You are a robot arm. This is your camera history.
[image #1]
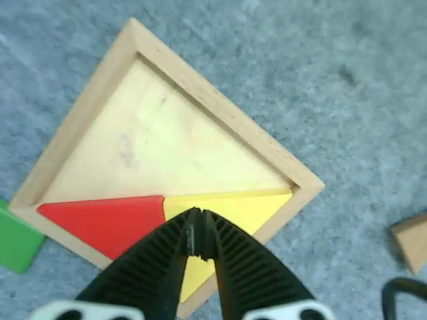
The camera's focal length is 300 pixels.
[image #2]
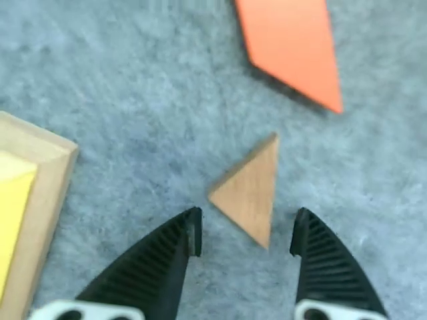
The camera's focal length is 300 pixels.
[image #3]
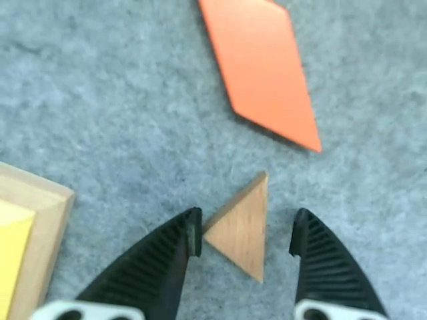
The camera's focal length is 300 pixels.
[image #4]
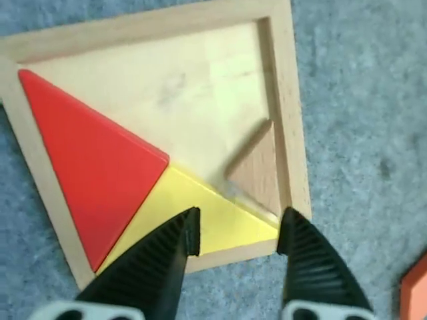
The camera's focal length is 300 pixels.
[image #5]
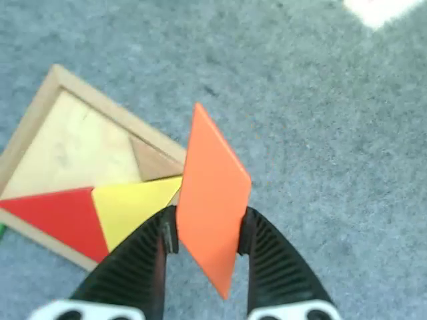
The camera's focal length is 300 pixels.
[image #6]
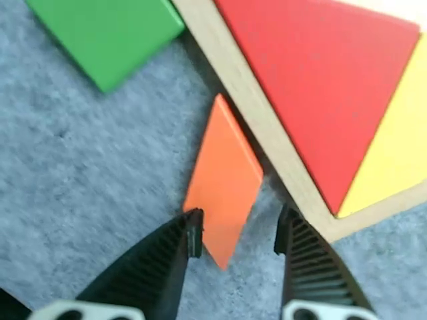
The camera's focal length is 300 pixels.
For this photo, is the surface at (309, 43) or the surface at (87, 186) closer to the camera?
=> the surface at (309, 43)
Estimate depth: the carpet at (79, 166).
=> 11.9 centimetres
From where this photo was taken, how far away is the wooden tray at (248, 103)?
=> 10.0 centimetres
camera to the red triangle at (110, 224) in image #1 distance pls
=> 16.5 centimetres
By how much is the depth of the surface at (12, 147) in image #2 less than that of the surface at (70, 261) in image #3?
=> 2.4 centimetres
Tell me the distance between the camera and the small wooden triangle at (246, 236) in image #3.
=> 11.7 centimetres
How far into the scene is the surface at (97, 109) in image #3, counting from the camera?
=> 11.1 centimetres
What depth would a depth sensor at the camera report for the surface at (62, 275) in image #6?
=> 14.2 centimetres
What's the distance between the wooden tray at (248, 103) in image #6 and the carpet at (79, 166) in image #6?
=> 7.1 centimetres
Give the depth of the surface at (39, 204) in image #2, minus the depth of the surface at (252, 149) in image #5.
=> -10.5 centimetres
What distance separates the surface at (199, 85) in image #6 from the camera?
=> 10.6 centimetres
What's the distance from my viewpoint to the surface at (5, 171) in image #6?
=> 12.0 centimetres
